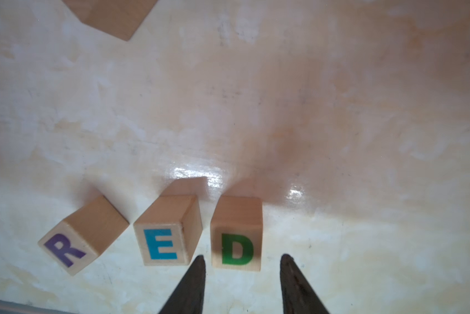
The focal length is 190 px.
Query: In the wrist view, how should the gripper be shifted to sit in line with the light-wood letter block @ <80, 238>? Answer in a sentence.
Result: Lining the jaws up with the light-wood letter block @ <80, 238> requires a translation of 9.5 centimetres to the left and 0.1 centimetres up.
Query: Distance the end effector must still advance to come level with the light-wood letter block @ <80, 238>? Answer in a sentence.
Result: For the fingertips to be even with the light-wood letter block @ <80, 238>, the arm must advance 1.7 centimetres.
